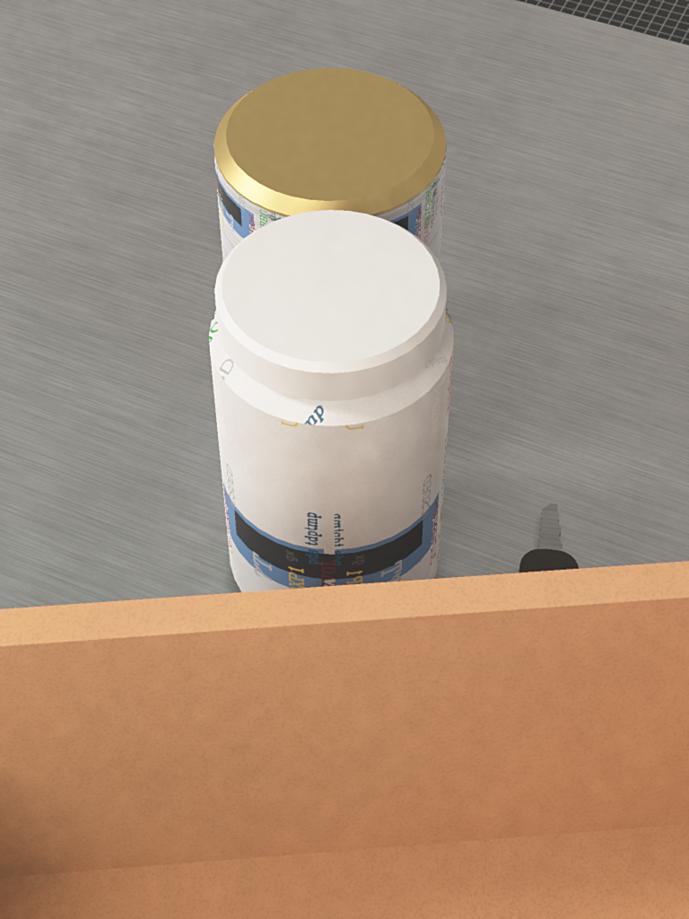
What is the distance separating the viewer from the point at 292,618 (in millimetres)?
394

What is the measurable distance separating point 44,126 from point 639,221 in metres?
0.252

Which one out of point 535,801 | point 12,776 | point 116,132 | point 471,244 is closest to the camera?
point 12,776

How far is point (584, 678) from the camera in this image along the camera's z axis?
42.1 cm

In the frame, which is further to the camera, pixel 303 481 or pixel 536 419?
pixel 536 419

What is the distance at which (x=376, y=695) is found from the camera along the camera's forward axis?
419mm

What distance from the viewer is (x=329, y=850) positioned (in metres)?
0.482

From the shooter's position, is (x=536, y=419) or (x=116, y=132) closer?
(x=536, y=419)

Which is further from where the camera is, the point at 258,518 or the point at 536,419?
the point at 536,419

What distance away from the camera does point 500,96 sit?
0.713 m

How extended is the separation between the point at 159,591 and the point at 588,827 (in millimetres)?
159

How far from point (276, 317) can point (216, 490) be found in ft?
0.449

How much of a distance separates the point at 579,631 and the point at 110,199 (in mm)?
340

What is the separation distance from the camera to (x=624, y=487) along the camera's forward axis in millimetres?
573

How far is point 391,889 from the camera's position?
0.475 metres

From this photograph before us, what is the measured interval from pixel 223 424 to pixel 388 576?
2.89 inches

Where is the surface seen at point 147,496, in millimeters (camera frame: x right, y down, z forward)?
(-68, 13, 572)

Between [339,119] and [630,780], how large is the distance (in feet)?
0.735

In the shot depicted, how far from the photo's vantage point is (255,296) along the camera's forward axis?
45.3 centimetres

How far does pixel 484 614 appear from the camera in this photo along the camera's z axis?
0.395 m

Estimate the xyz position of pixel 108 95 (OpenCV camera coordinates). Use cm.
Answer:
(-10.2, -15.7, 71.4)

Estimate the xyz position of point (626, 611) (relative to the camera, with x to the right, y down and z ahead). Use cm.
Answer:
(6.8, 3.7, 40.0)

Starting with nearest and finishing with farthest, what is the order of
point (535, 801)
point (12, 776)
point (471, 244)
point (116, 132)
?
point (12, 776) → point (535, 801) → point (471, 244) → point (116, 132)
